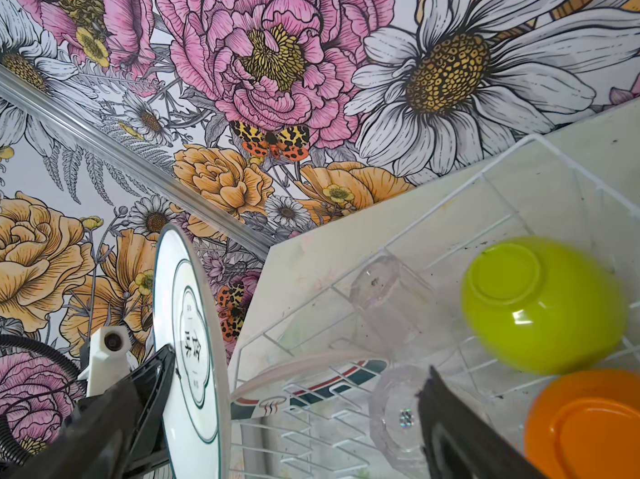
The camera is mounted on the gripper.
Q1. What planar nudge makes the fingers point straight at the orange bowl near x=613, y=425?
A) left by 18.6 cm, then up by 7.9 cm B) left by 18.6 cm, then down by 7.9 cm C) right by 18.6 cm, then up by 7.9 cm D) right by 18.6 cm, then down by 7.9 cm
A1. D) right by 18.6 cm, then down by 7.9 cm

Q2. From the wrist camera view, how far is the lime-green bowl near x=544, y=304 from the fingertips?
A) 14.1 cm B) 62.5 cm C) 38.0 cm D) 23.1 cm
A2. D) 23.1 cm

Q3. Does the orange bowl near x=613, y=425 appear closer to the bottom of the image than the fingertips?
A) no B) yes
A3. B) yes

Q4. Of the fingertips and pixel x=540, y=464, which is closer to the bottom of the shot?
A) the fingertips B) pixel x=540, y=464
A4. B) pixel x=540, y=464

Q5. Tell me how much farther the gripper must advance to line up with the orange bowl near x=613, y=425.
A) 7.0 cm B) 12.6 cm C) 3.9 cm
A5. C) 3.9 cm

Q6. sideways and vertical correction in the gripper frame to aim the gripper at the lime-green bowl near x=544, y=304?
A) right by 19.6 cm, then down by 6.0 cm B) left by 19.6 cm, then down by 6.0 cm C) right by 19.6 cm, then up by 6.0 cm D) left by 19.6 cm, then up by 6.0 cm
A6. A) right by 19.6 cm, then down by 6.0 cm

